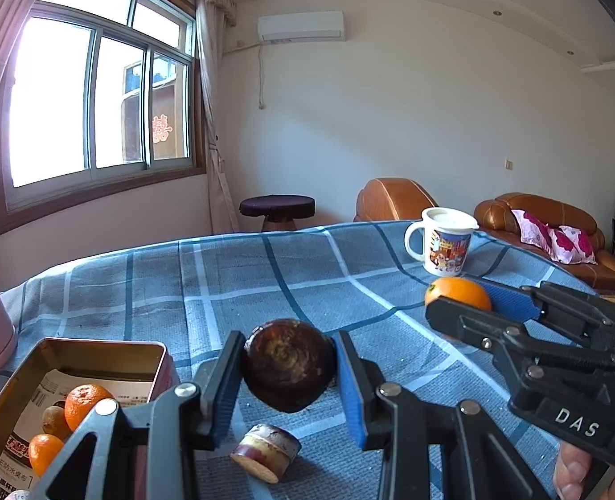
<question>What's the camera depth reading for the dark brown round fruit seen at [289, 370] in inches? Roughly is fine.</question>
<answer>around 4 inches</answer>
<question>Is the separation between the orange seen at [458, 292] and the camera under 11 inches? (yes/no)</question>
<answer>yes</answer>
<question>The open metal tin seen at [86, 342] is how far from the camera in inches? Roughly is fine.</question>
<answer>around 7 inches</answer>
<question>Please determine how far apart the surface at [359, 209] and the dark brown round fruit seen at [289, 370] are. [inches] Roughly is fine.</question>
<answer>around 79 inches</answer>
<question>Taking depth into account, what's the distance between the open metal tin seen at [86, 342] and the orange seen at [458, 292] in inches? Roughly is fine.</question>
<answer>around 11 inches</answer>
<question>Checking: how far is the surface at [99, 141] from my camera right now in inches? Roughly is fine.</question>
<answer>around 42 inches</answer>
<question>Depth-wise, which is further back, the surface at [474, 187] or the surface at [513, 262]?</question>
<answer>the surface at [474, 187]</answer>
